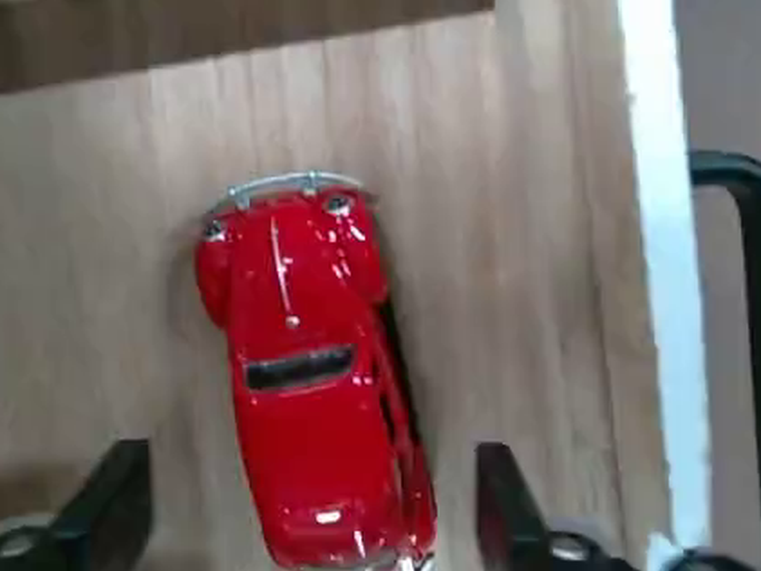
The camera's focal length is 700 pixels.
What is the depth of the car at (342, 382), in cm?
18.2
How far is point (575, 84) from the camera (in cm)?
14.1
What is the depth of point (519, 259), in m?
0.19
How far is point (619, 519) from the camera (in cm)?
15.4
